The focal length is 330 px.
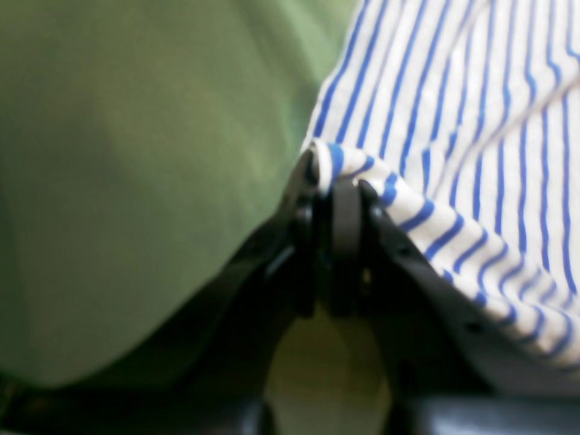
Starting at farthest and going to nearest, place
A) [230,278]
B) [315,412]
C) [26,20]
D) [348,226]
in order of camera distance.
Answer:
[26,20] > [315,412] > [348,226] > [230,278]

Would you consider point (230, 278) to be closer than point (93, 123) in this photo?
Yes

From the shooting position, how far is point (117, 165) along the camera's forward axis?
217 mm

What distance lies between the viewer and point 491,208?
0.628 feet

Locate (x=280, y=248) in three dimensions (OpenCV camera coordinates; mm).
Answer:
(-2, 8, 86)

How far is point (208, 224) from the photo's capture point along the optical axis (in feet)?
0.686

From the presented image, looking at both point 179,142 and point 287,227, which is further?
point 179,142

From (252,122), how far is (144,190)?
0.081m

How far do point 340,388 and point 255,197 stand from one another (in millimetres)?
125

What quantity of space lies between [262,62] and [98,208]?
0.143m

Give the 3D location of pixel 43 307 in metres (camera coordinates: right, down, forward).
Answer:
(-0.134, 0.049, 0.196)

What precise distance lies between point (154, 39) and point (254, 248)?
0.714 ft

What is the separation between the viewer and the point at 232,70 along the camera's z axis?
9.27 inches

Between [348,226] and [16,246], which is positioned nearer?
[348,226]

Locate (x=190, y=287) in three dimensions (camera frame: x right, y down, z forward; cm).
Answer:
(-5.7, 4.1, 20.0)

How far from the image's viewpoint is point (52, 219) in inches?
8.19

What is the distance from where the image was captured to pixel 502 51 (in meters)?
0.214

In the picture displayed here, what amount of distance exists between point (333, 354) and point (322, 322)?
0.063 ft

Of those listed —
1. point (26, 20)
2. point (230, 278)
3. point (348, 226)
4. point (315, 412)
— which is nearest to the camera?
point (230, 278)

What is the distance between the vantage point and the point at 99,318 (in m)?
0.195

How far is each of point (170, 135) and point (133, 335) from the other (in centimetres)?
12.3

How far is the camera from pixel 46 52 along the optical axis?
0.235 m

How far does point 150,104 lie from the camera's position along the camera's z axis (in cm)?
22.7
